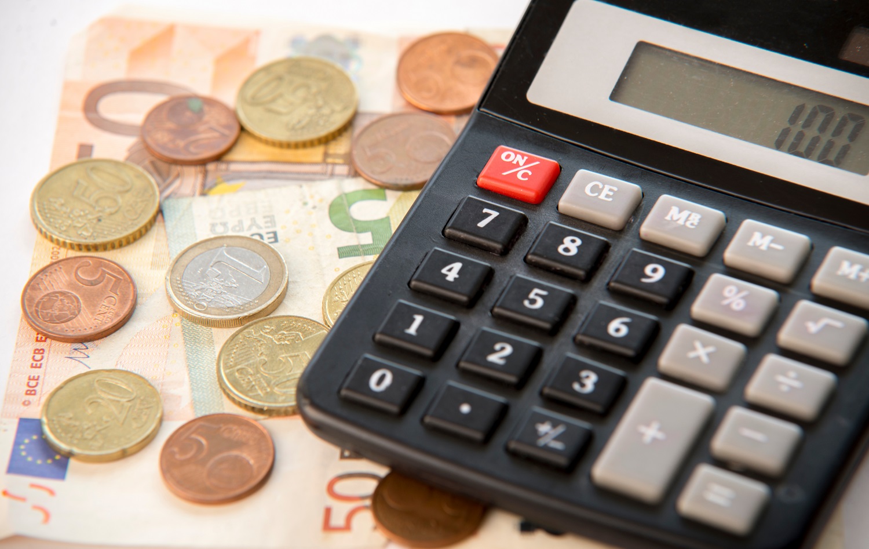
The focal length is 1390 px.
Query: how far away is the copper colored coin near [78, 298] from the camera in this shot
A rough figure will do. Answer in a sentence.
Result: The image puts the copper colored coin near [78, 298] at a depth of 10 inches.
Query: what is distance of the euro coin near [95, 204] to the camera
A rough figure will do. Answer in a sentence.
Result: Along the camera's viewing axis, the euro coin near [95, 204] is 11 inches out.
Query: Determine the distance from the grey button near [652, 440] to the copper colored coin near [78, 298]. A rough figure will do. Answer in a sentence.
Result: The estimated distance from the copper colored coin near [78, 298] to the grey button near [652, 440] is 4 inches.
